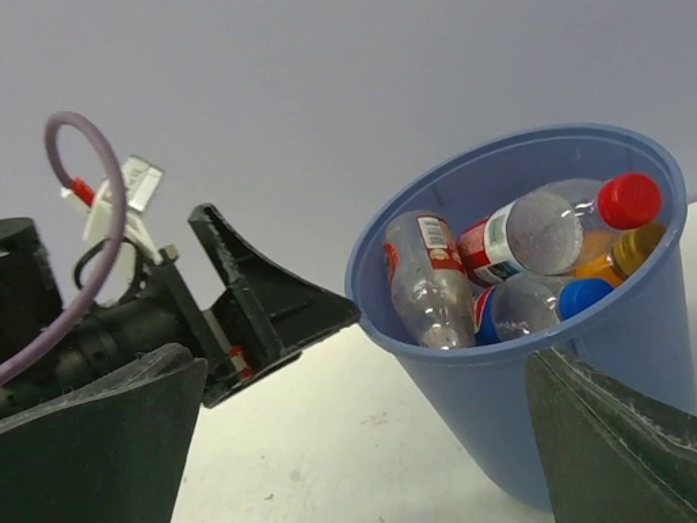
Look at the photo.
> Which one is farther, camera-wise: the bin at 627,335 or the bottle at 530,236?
The bottle.
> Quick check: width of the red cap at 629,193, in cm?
About 3.5 centimetres.
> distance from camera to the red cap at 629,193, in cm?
About 33.6 centimetres.
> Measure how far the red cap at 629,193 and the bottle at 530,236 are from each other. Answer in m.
About 0.097 metres.
